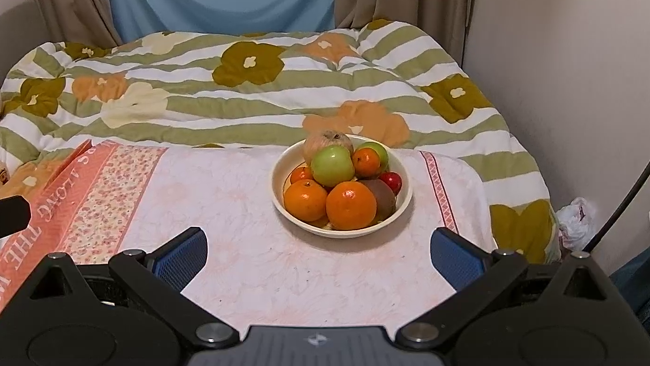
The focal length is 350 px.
deeper object, the striped flowered quilt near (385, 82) vs the fruit bowl	the striped flowered quilt
width of the green apple near (332, 167) in scene	5.3 centimeters
the reddish apple near (393, 179) distance from lens	47.7 centimeters
the green apple near (332, 167) depth	43.7 centimeters
